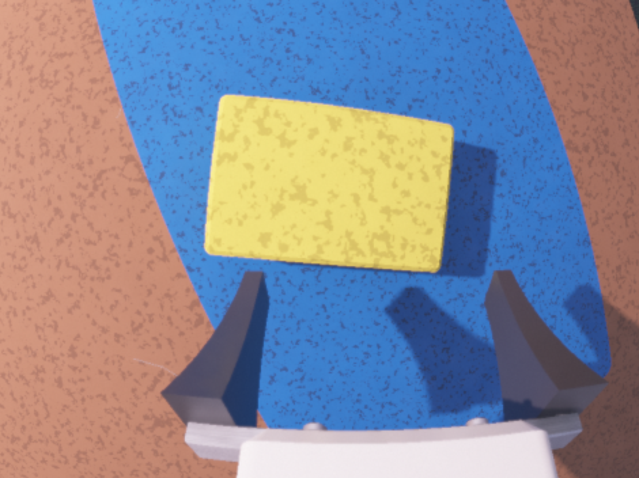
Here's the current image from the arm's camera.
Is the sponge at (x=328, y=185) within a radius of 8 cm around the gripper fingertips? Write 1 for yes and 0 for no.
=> 1
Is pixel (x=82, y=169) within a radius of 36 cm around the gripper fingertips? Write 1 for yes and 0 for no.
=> 1
